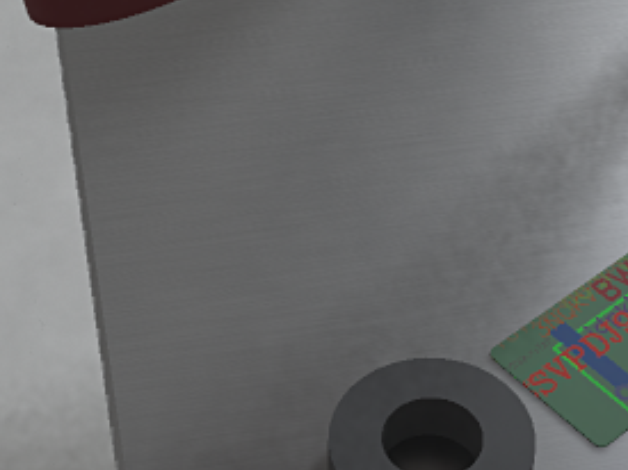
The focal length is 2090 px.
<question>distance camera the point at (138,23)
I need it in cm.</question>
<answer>82.1</answer>
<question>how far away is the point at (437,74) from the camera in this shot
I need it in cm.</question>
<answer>80.3</answer>
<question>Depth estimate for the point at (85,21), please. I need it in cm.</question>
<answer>55.5</answer>
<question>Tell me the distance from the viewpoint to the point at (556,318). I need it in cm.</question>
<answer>71.7</answer>
